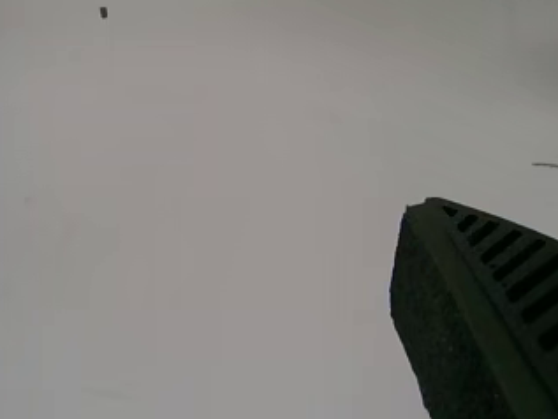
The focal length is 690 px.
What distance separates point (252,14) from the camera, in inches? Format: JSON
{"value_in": 14.6}

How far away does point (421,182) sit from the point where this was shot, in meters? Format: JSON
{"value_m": 0.378}

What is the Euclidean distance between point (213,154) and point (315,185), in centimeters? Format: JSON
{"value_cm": 5.6}

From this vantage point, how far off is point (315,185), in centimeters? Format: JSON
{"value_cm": 36.6}

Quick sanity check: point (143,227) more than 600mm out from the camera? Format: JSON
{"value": false}

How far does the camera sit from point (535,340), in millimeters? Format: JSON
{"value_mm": 86}

